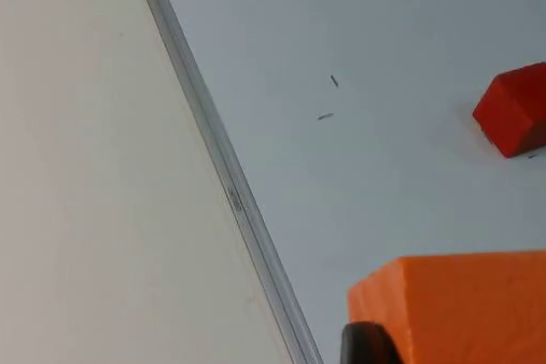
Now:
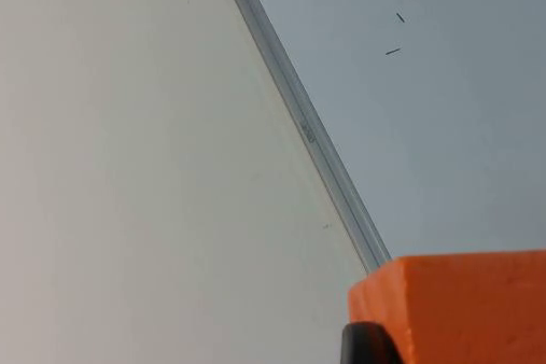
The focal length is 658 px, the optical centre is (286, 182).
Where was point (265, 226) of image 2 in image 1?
[186, 301]
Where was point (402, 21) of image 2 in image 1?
[335, 84]
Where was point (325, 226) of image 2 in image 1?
[248, 302]
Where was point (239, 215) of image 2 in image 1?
[160, 288]
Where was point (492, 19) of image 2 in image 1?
[422, 87]
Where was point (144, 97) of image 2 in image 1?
[65, 152]
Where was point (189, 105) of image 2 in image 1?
[112, 163]
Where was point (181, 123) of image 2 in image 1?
[103, 183]
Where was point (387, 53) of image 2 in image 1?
[318, 117]
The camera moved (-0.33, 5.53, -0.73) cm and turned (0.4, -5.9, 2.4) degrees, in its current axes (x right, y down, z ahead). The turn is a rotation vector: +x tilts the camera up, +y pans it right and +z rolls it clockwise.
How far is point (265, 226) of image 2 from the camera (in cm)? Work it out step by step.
In image 1: (186, 301)
Lens distortion: small
Corrected for the turn = (186, 301) rotated by (-0.4, 5.9, -2.4) degrees = (259, 307)
Disparity in y = 307 − 226 = 81 px
Pixels from centre = 307 − 182 = 125 px
Depth = (focal length × move down − pixels from centre × move ahead) / disparity = (658 × 5.53 − 125 × (-0.73)) / 81 = (3638.74 − (-91.25)) / 81 = 3729.99 / 81 = 46.0 cm
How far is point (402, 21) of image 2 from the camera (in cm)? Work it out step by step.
In image 1: (335, 84)
Lens distortion: small
Corrected for the turn = (335, 84) rotated by (-0.4, 5.9, -2.4) degrees = (400, 84)
Disparity in y = 84 − 21 = 63 px
Pixels from centre = 84 − 182 = -98 px
Depth = (focal length × move down − pixels from centre × move ahead) / disparity = (658 × 5.53 − (-98) × (-0.73)) / 63 = (3638.74 − 71.54) / 63 = 3567.2 / 63 = 56.6 cm
